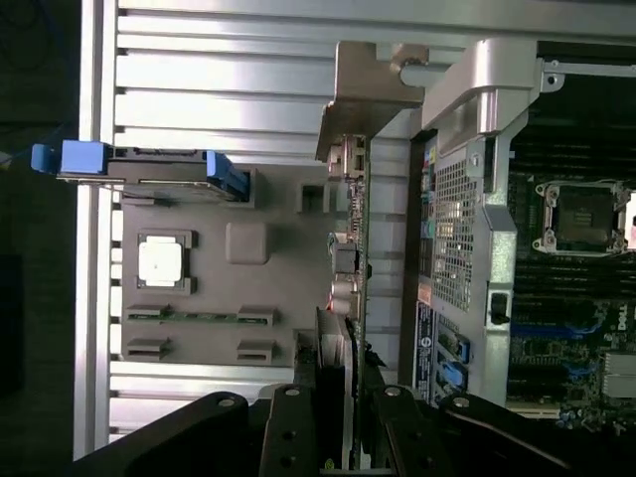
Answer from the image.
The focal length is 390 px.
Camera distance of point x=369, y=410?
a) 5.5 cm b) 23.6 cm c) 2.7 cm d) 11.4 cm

d

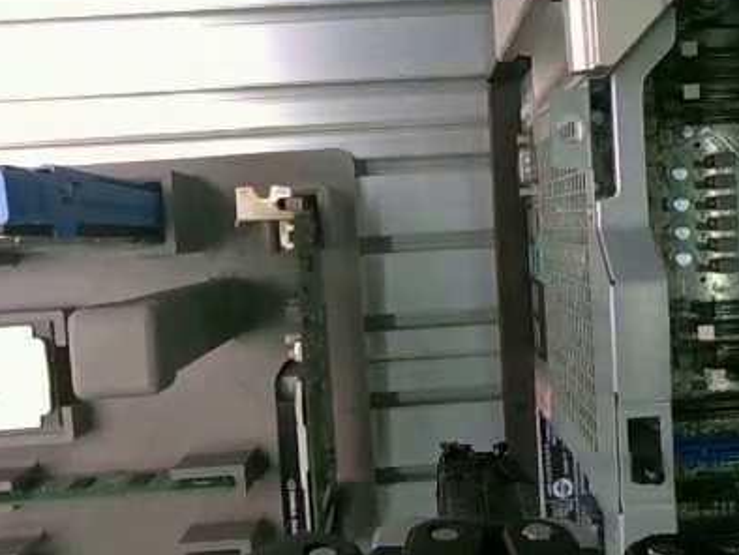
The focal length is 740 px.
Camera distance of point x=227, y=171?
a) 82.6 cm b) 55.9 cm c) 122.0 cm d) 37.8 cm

d

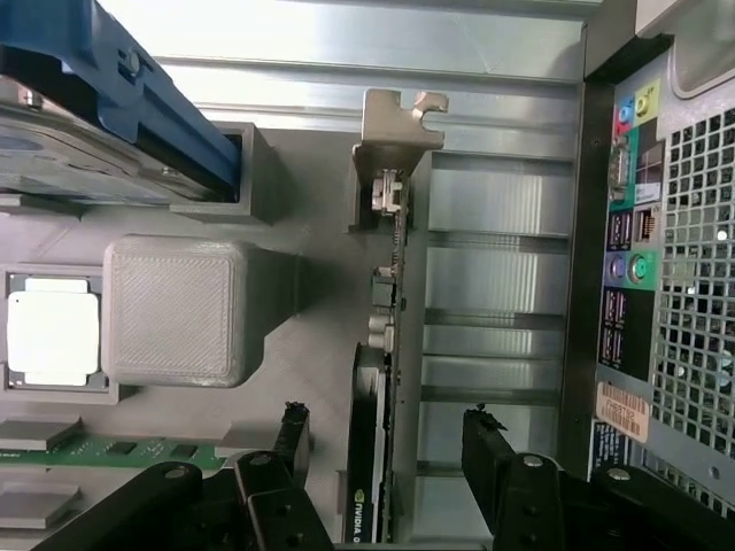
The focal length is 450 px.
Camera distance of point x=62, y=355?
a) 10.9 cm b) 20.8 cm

b

